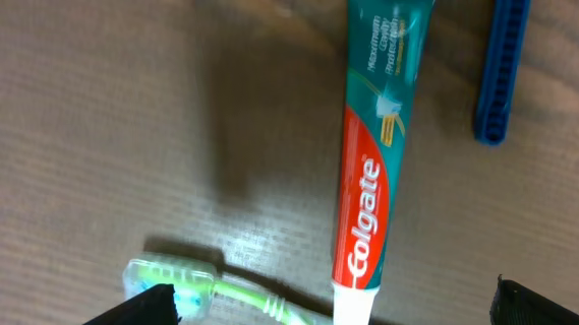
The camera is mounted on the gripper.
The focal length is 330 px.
| in-plane offset from the tool axis to the toothpaste at pixel (388, 21) | 0.9 in right, 2.9 in up |
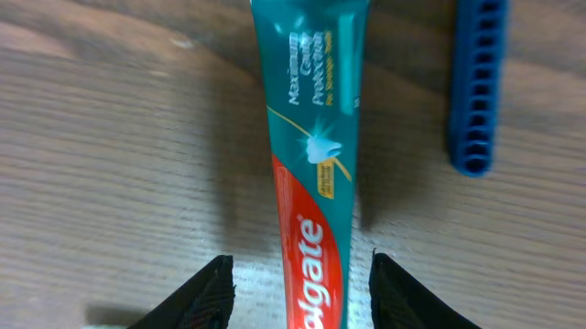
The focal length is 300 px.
| in-plane offset from the tool axis to the tube at pixel (309, 30) | 0.2 in right, 2.7 in up |
